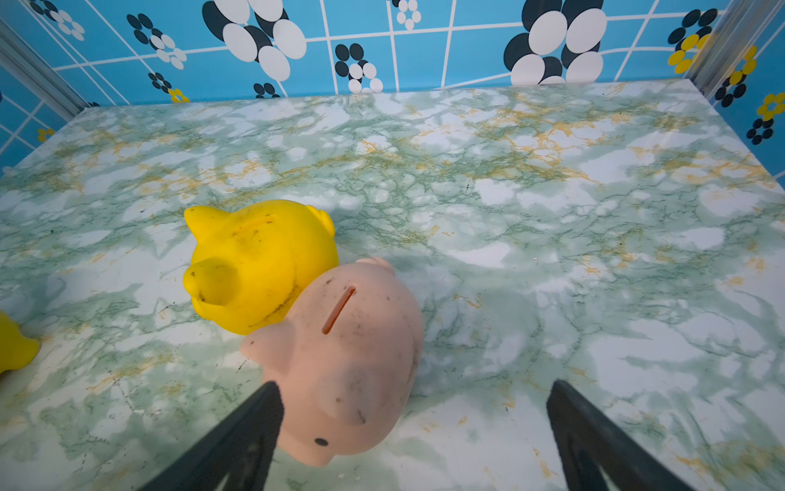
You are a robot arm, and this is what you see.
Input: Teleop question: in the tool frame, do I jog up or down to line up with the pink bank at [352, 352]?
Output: Go down.
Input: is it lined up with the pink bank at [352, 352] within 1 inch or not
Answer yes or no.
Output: no
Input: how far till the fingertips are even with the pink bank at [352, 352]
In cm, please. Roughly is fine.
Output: I'd say 5 centimetres.
